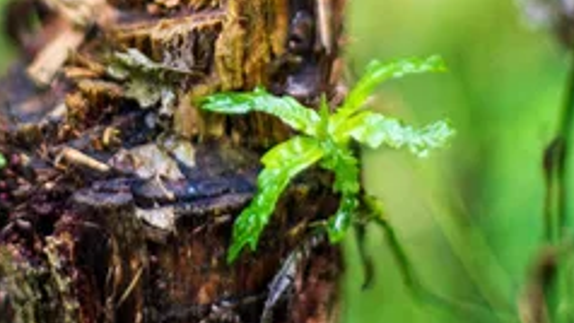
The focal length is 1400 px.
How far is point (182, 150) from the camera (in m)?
0.33
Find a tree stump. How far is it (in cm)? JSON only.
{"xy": [160, 162], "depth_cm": 32.8}
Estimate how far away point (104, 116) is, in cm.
33.9
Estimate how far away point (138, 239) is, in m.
0.32
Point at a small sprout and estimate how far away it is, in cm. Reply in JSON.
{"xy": [326, 145], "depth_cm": 30.4}
